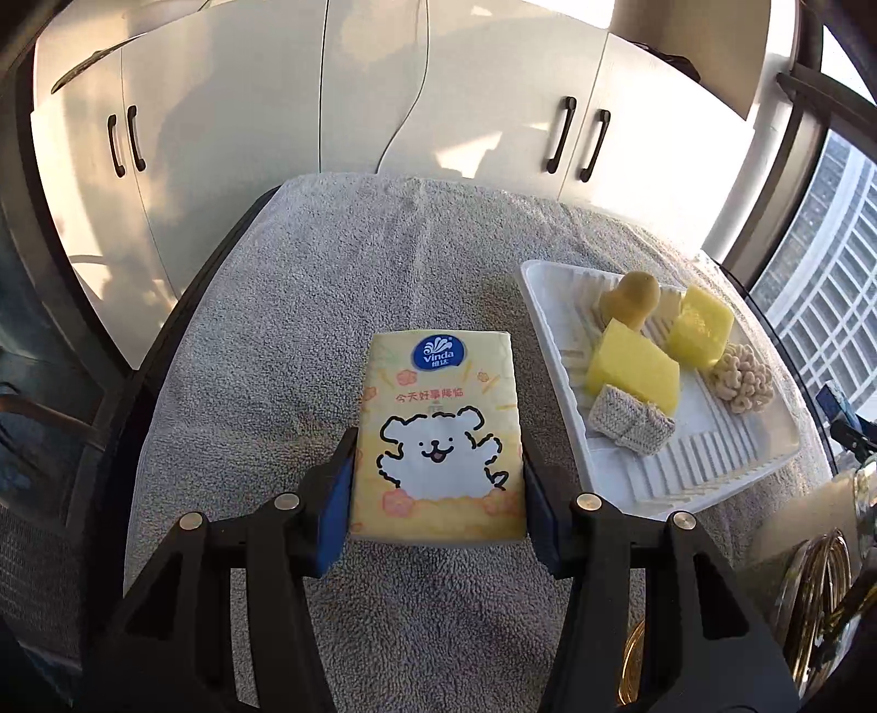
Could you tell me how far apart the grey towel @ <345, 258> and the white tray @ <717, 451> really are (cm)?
33.2 centimeters
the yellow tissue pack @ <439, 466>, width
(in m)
0.050 meters
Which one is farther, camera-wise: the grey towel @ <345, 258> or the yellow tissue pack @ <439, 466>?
the grey towel
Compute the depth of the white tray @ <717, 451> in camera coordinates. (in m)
0.181 meters
